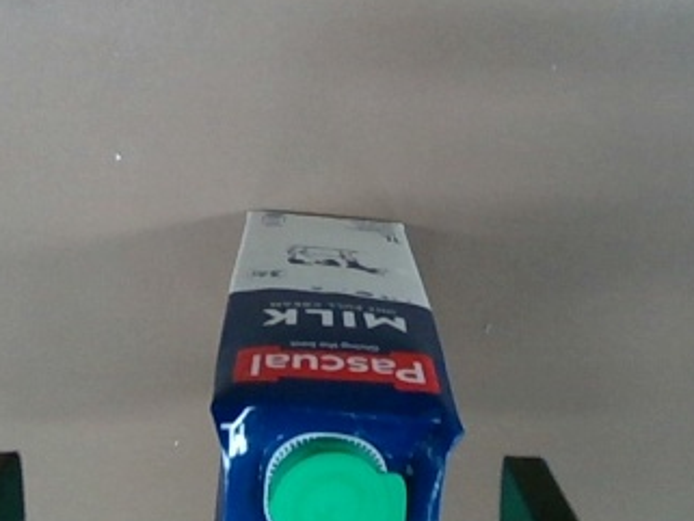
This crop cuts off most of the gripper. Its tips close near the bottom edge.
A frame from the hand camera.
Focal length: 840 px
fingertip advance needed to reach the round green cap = 0.048 m
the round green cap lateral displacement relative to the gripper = 0.015 m right
